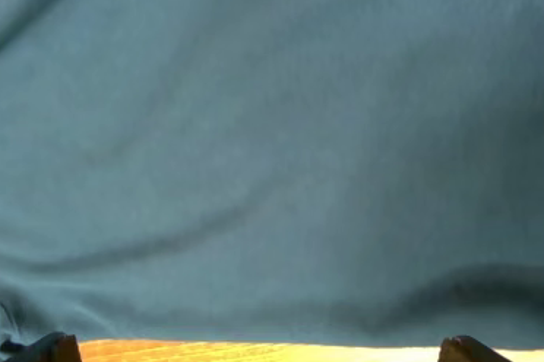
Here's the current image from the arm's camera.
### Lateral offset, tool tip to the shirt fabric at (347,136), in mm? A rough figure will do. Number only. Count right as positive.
43

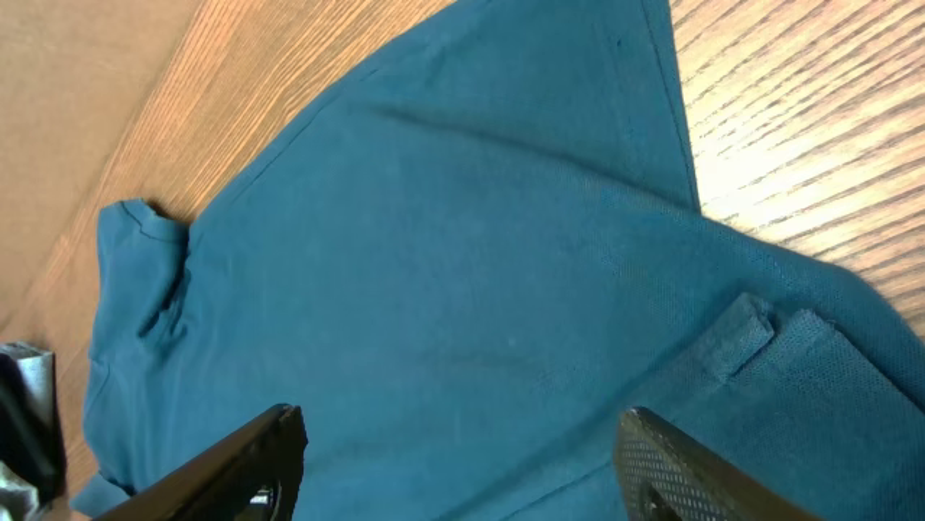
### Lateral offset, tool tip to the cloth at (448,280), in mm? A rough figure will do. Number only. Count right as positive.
-6

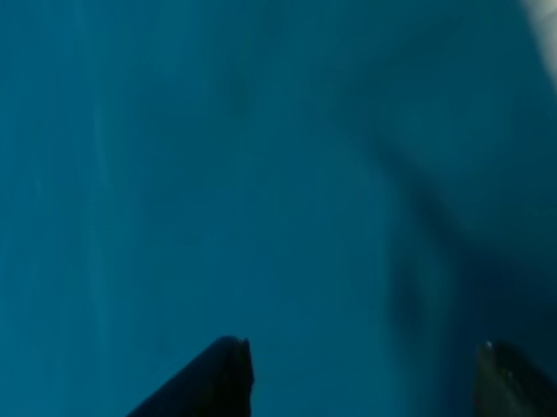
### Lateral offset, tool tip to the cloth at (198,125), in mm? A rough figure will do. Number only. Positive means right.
-54

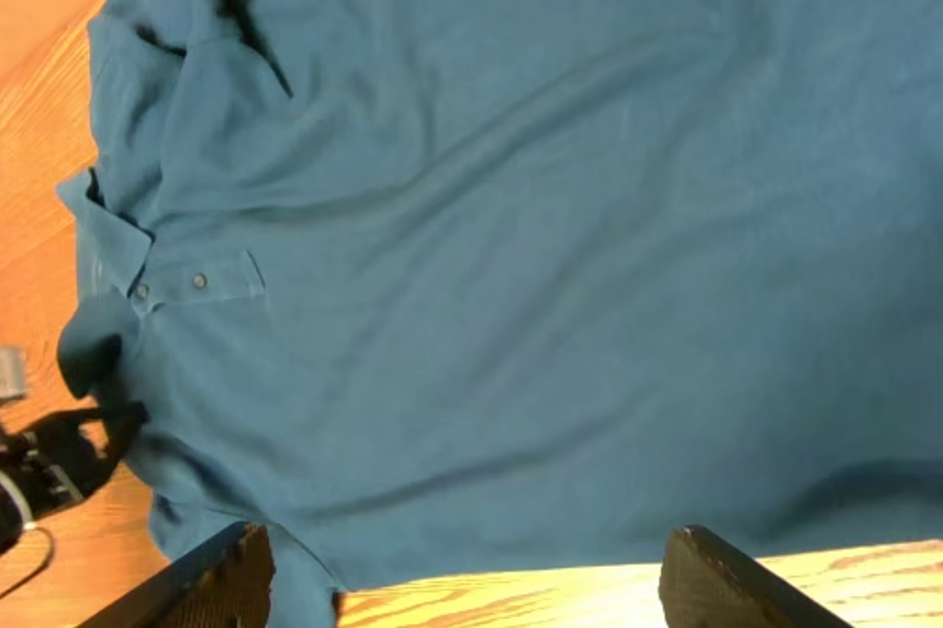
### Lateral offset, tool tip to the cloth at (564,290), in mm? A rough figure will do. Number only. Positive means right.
57

